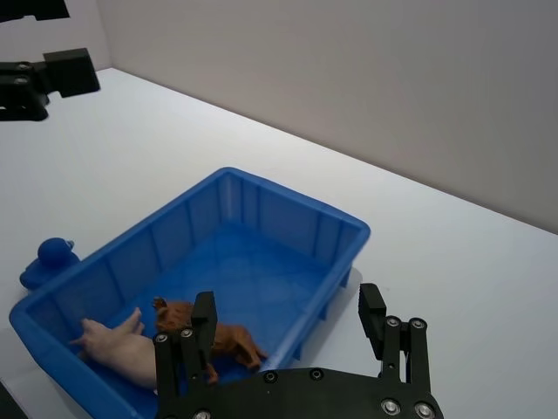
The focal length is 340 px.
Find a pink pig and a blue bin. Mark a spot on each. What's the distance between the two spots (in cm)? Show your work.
Pink pig: pixel (119, 348), depth ≈ 25.8 cm
Blue bin: pixel (274, 250), depth ≈ 38.7 cm
Offset in the image plane ≈ 13.0 cm
Depth offset = 38.7 - 25.8 = 12.9 cm
Distance = √(offset in the image plane² + depth offset²) = √(13.0² + 12.9²) = 18.3 cm
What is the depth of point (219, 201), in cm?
39.4
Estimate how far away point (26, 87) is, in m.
0.145
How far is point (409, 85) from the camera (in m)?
0.467
